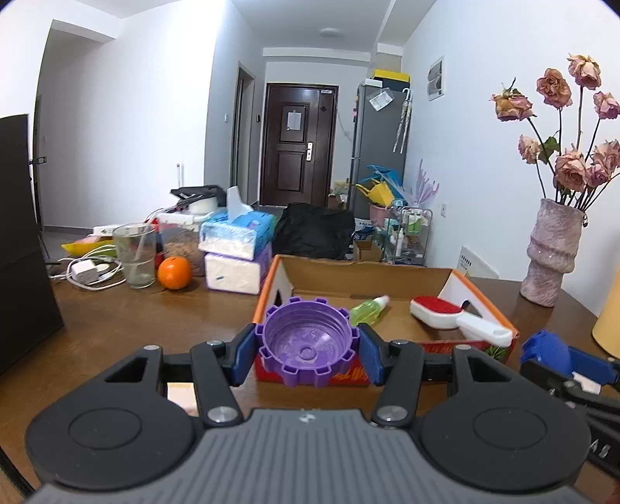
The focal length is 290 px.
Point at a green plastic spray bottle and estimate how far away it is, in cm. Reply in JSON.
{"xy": [368, 310], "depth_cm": 42.1}
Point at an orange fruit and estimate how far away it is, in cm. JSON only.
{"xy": [174, 272], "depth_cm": 47.5}
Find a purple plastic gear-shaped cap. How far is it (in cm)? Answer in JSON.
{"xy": [308, 341], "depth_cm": 14.4}
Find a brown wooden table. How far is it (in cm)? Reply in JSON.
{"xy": [128, 330], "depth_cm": 36.2}
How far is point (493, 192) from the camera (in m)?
1.199
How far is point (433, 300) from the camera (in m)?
0.444
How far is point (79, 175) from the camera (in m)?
2.639
